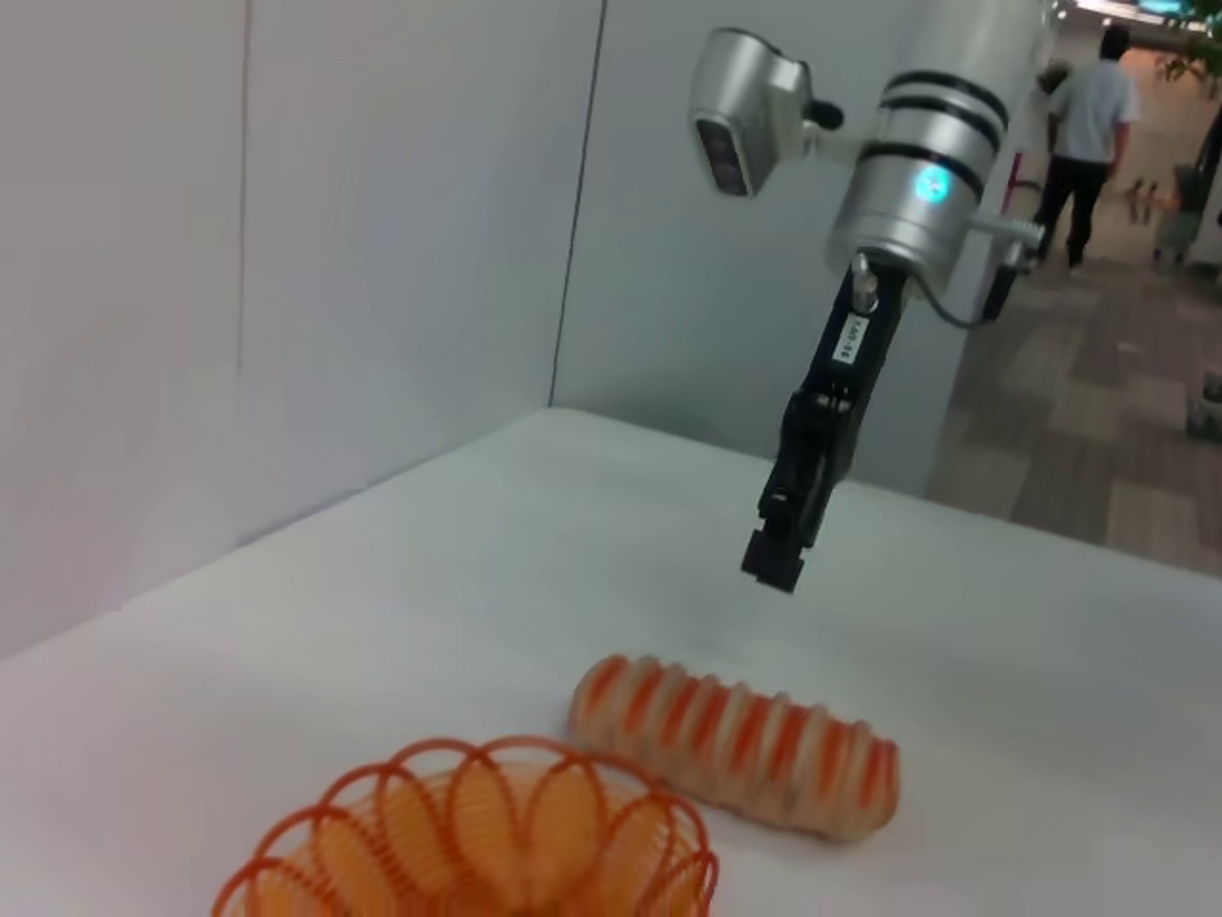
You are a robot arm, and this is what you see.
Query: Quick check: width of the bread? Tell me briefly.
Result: Probably around 5.1 centimetres.
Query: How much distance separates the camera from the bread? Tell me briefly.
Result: Maybe 47.2 centimetres.
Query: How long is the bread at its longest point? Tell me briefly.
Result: Around 13.7 centimetres long.
